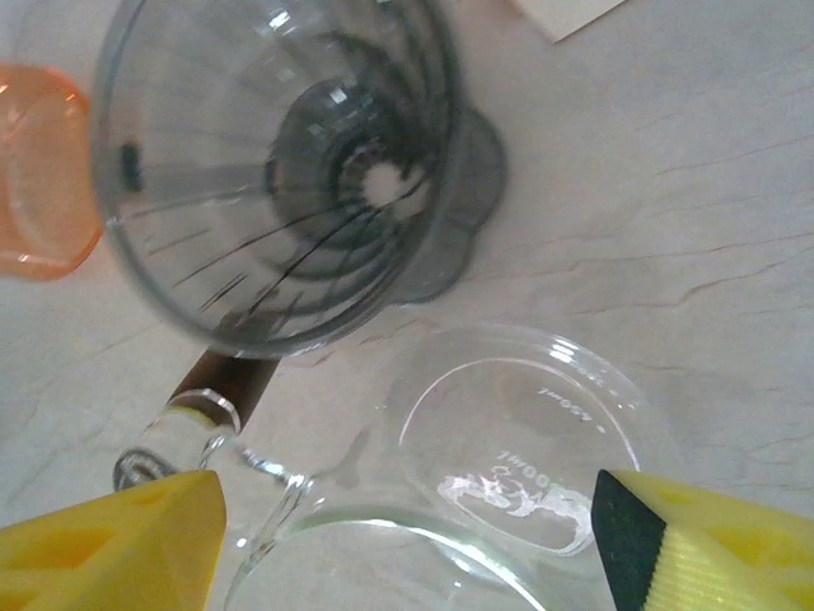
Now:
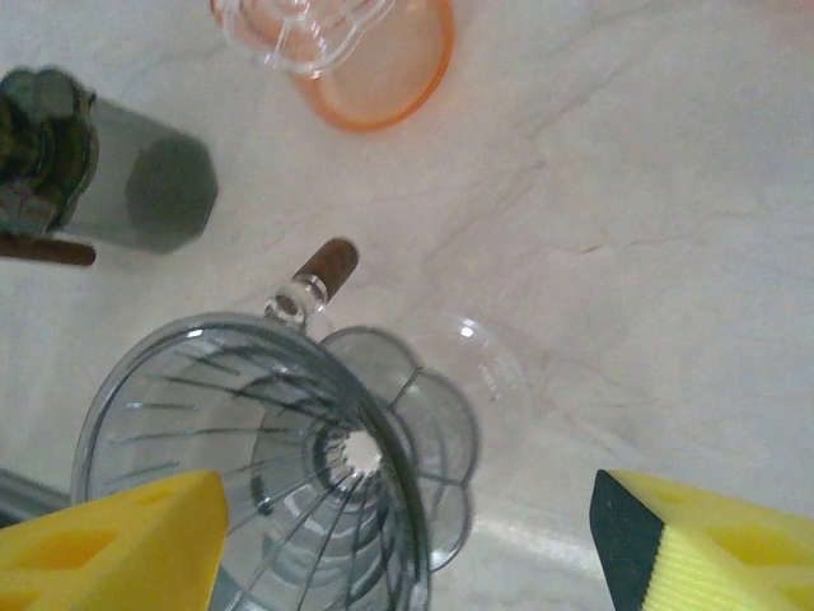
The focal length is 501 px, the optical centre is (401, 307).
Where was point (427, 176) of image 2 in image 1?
[142, 308]
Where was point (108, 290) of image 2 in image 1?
out of view
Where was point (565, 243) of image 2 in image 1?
[295, 358]
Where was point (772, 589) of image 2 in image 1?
on the gripper
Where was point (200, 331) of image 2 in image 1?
moved
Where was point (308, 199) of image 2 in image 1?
[45, 360]
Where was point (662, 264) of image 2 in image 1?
[400, 361]
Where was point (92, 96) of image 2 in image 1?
out of view
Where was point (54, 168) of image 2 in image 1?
out of view
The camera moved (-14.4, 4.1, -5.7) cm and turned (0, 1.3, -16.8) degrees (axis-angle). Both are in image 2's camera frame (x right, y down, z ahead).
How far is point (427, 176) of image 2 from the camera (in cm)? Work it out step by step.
Same point in image 1: (142, 308)
Lens distortion: small
Without the rotation = (142, 308) rotated by (0, -1.3, 16.8) degrees = (139, 231)
Shift in x = 139 - 427 = -288 px
Pixels from centre = 139 - 401 = -262 px
Depth = (focal length * move right - pixels from centre * move ahead) / shift = (501 * (-14.4) - (-262) * (-5.7)) / (-288) = (-7214.4 - 1493.4) / (-288) = -8707.8 / (-288) = 30.2 cm
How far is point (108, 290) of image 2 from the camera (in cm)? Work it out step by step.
Same point in image 1: out of view, so can't triangulate
Depth by eye ~ 39.1 cm
